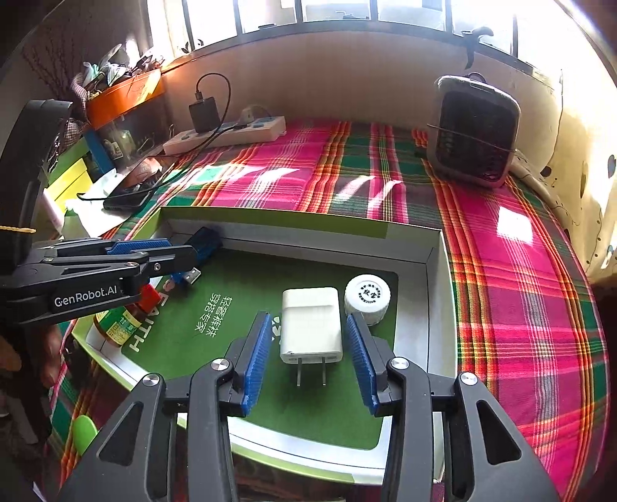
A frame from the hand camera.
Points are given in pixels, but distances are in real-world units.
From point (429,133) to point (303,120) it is 11.0in.
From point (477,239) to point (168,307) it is 10.8in.
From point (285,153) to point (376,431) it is 13.2in.
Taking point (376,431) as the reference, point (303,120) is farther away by 13.0in.
